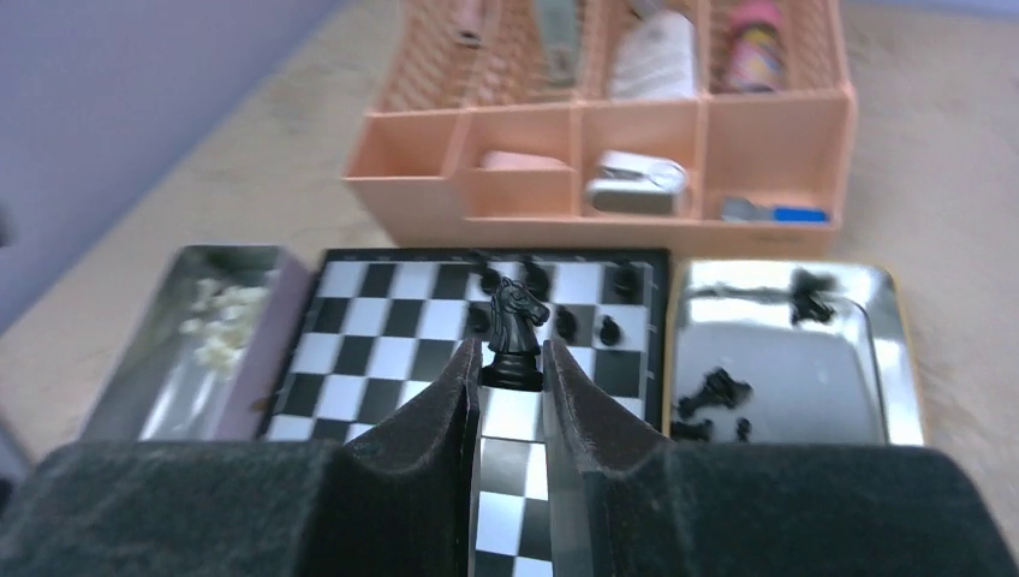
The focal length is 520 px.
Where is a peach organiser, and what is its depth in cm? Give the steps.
Pixel: (458, 126)
Edge pixels: (363, 128), (854, 128)
Apparent size = 854 − 363 = 491 px
True size ≈ 32.8 cm
Depth = focal length × true size ÷ apparent size = 520 × 32.8 ÷ 491 = 34.7 cm
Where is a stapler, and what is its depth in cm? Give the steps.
Pixel: (638, 185)
Edge pixels: (594, 178), (683, 192)
Apparent size = √((683 − 594)² + (192 − 178)²) = 90 px
True size ≈ 6.2 cm
Depth = focal length × true size ÷ apparent size = 520 × 6.2 ÷ 90 = 35.8 cm
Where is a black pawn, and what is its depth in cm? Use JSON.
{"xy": [609, 333], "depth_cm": 33.6}
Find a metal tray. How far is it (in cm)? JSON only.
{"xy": [829, 373], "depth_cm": 30.9}
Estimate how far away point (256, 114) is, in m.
0.592
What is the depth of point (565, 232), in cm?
37.0
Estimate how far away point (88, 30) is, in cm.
49.4
